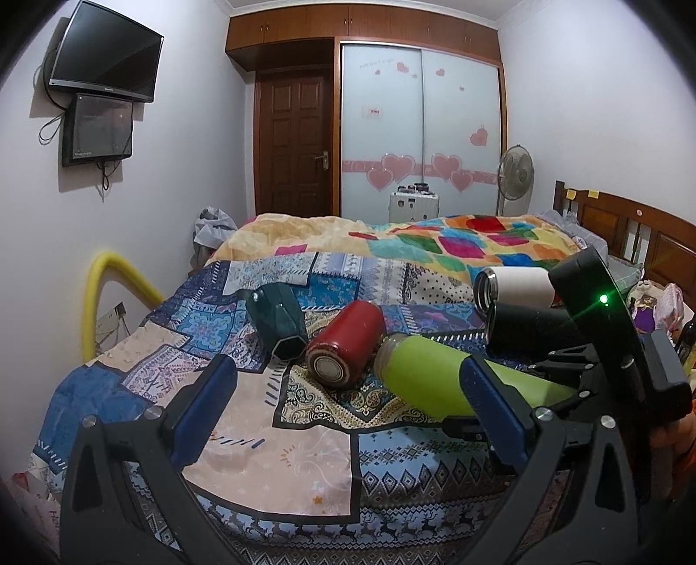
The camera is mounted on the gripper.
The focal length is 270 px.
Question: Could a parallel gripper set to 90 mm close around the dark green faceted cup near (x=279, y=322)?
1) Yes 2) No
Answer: 1

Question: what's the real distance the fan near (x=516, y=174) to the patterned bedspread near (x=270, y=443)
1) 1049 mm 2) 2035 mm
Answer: 2

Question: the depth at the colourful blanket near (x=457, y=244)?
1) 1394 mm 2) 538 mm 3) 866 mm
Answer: 3

